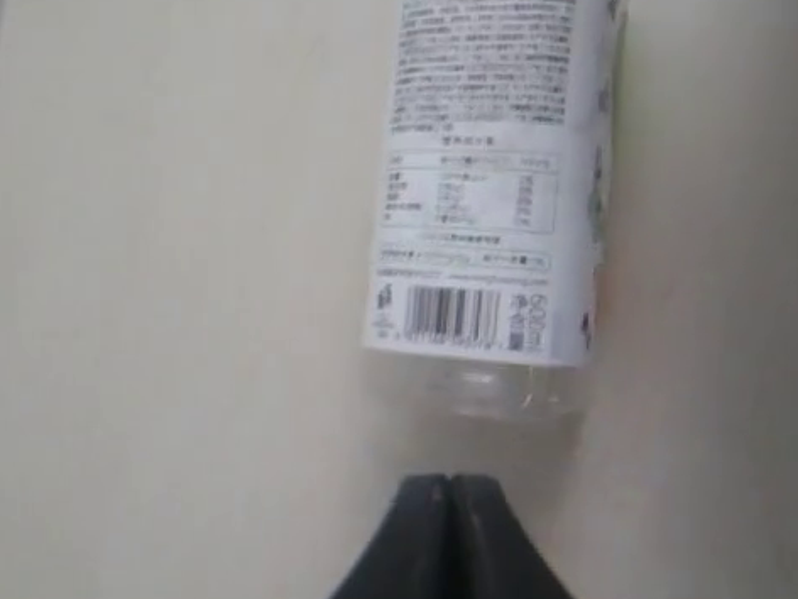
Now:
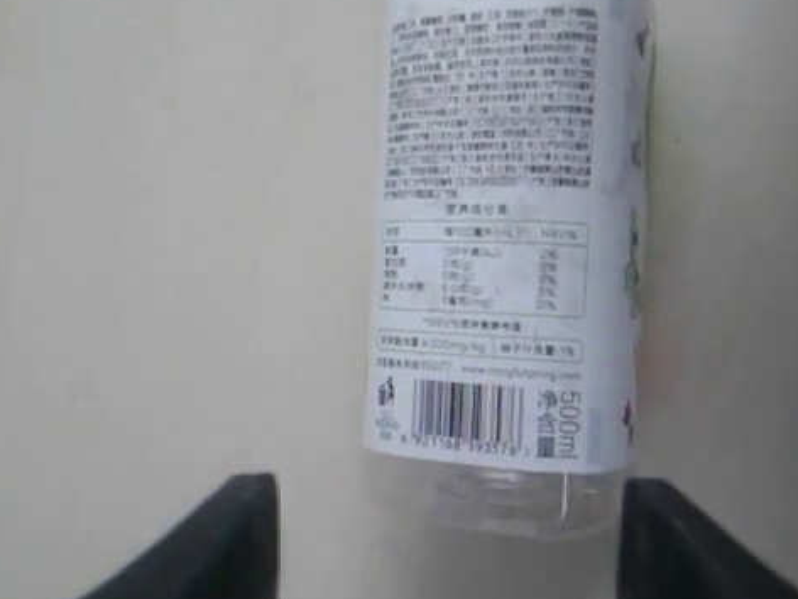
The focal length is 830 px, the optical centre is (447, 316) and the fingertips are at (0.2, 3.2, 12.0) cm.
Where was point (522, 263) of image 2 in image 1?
[503, 186]
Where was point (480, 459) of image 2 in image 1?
[461, 352]
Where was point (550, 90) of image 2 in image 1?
[534, 42]
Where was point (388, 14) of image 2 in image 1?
out of view
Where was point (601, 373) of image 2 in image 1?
[564, 281]
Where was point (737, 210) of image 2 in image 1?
[691, 160]
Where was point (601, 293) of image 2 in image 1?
[567, 214]
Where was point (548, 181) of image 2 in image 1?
[529, 118]
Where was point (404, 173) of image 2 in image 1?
[409, 110]
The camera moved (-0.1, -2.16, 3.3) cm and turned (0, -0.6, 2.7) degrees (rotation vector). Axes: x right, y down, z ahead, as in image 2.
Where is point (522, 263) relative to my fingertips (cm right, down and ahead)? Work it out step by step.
Match in image 1: (503, 186)
Lens distortion: small
Corrected for the turn = (503, 186) rotated by (0, 0.6, -2.7) degrees = (506, 183)
Shift in y = 183 - 263 = -80 px
Pixels from centre = 183 - 316 = -133 px
Depth = (focal length * move down - pixels from centre * move ahead) / shift = (830 * (-2.16) - (-133) * 3.3) / (-80) = (-1792.8 - (-438.9)) / (-80) = -1353.9 / (-80) = 16.9 cm
Right of the camera = (x - centre x) * depth / focal length = (522 - 447) * 16.9 / 830 = 1.5 cm
Down from the camera = (y - centre y) * depth / focal length = (263 - 316) * 16.9 / 830 = -1.1 cm
From the fingertips = (right, down, depth) - fingertips = (1.5, -1.1, 16.9) - (0.2, 3.2, 12.0) = (1.3, -4.3, 4.9) cm
Between the fingers? no
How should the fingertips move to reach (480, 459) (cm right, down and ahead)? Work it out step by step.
Match in image 1: (461, 352)
Lens distortion: small
Corrected for the turn = (461, 352) rotated by (0, 0.6, -2.7) degrees = (471, 351)
Shift in y = 351 - 459 = -108 px
Pixels from centre = 351 - 316 = 35 px
Depth = (focal length * move down - pixels from centre * move ahead) / shift = (830 * (-2.16) - 35 * 3.3) / (-108) = (-1792.8 - 115.5) / (-108) = -1908.3 / (-108) = 17.7 cm
Right of the camera = (x - centre x) * depth / focal length = (480 - 447) * 17.7 / 830 = 0.7 cm
Down from the camera = (y - centre y) * depth / focal length = (459 - 316) * 17.7 / 830 = 3.0 cm
From the fingertips = (right, down, depth) - fingertips = (0.7, 3.0, 17.7) - (0.2, 3.2, 12.0) = (0.5, -0.2, 5.7) cm
Between the fingers? no
